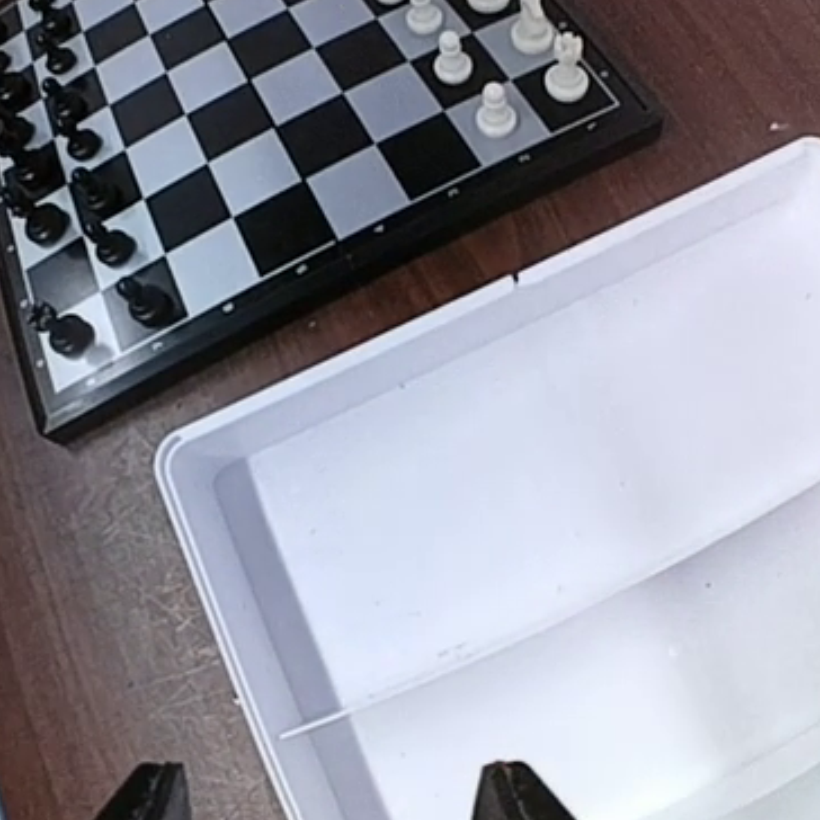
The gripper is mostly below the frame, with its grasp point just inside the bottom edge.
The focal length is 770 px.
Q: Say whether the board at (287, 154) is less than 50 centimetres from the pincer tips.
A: Yes.
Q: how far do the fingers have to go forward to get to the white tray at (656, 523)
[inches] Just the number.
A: 6
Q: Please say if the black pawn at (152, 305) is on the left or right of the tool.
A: left
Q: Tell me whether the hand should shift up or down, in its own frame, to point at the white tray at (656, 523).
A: down
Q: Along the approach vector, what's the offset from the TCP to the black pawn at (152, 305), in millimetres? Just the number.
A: 219
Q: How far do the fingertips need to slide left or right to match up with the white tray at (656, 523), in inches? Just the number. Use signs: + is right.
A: 4
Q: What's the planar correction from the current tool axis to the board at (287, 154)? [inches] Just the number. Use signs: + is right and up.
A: [-1, 2]
